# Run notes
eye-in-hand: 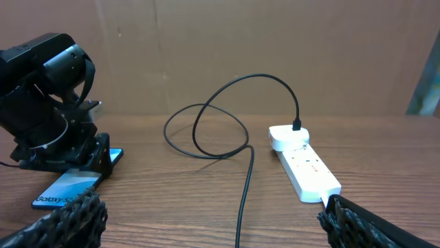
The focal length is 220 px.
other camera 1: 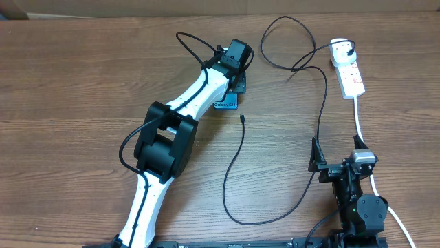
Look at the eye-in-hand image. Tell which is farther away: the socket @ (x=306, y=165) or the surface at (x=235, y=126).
The surface at (x=235, y=126), it's more distant.

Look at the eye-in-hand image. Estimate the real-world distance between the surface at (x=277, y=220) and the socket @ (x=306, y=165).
11.5 cm or so.

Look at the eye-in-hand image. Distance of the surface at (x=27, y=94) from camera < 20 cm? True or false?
false

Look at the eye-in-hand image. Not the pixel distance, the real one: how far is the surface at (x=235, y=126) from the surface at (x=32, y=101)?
Roughly 39.9 cm in a straight line.

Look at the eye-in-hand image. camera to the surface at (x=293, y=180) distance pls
It's about 35.8 cm away.

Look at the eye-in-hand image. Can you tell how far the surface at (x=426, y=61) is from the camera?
53.9 cm.

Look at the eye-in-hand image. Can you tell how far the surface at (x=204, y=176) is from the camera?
That's 39.2 cm.

